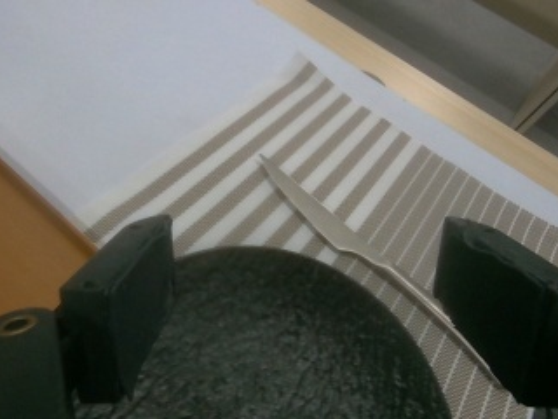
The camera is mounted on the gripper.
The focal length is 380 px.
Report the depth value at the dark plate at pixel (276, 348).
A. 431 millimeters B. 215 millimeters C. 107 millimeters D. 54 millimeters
B.
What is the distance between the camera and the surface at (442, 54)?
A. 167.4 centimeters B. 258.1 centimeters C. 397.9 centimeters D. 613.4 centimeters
A.
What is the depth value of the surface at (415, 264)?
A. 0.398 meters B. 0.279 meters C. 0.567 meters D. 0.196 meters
B.
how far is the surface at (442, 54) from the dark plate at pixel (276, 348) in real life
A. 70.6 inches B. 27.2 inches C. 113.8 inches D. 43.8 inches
A.
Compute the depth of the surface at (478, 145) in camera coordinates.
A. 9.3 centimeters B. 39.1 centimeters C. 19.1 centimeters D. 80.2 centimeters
B.
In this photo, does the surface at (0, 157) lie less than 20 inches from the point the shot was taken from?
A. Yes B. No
A.
